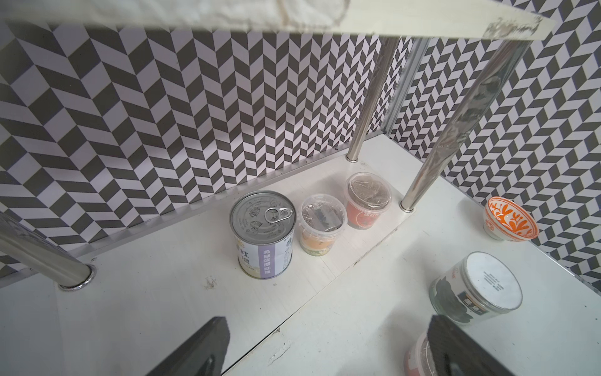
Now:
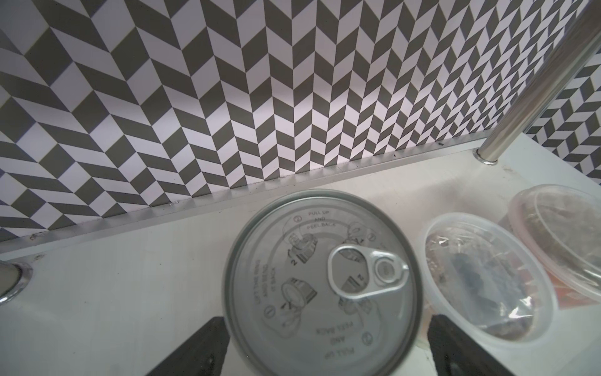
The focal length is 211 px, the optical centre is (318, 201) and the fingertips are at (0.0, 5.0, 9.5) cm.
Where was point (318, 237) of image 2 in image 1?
[259, 207]
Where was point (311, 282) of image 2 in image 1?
[260, 221]
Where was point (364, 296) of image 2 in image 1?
[277, 221]
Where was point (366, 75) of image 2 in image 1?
[274, 117]
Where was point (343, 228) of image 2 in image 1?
[268, 203]
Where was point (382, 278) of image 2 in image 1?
[283, 215]
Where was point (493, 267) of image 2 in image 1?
[330, 211]
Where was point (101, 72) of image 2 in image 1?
[149, 134]
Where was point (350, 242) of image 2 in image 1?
[272, 207]
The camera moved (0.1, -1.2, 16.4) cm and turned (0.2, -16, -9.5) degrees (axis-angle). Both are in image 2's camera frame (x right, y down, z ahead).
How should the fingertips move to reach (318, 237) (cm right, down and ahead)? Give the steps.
In image 1: (259, 207)
Lens distortion: small
Corrected for the turn = (259, 207) rotated by (-0.2, 16, 9.5) degrees = (319, 203)
Parallax in y = 203 - 237 = -34 px
Pixels from centre = 203 - 201 = 2 px
Depth = (focal length * move down - pixels from centre * move ahead) / parallax = (211 * (-1.2) - 2 * 16.4) / (-34) = (-253.2 - 32.8) / (-34) = -286 / (-34) = 8.4 cm
Right of the camera = (x - centre x) * depth / focal length = (318 - 318) * 8.4 / 211 = 0.0 cm
Down from the camera = (y - centre y) * depth / focal length = (237 - 201) * 8.4 / 211 = 1.4 cm
Offset = (right, down, depth) - fingertips = (0.0, 1.4, 8.4) - (0.0, 5.0, 9.5) = (0.0, -3.6, -1.1) cm
Between the fingers? no
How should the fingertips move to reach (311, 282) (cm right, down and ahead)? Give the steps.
In image 1: (260, 221)
Lens distortion: small
Corrected for the turn = (260, 221) rotated by (-0.2, 16, 9.5) degrees = (318, 216)
Parallax in y = 216 - 282 = -66 px
Pixels from centre = 216 - 201 = 15 px
Depth = (focal length * move down - pixels from centre * move ahead) / parallax = (211 * (-1.2) - 15 * 16.4) / (-66) = (-253.2 - 246) / (-66) = -499.2 / (-66) = 7.6 cm
Right of the camera ~ -0.2 cm
Down from the camera ~ 2.7 cm
Offset = (right, down, depth) - fingertips = (-0.2, 2.7, 7.6) - (0.0, 5.0, 9.5) = (-0.2, -2.3, -1.9) cm
Between the fingers? no
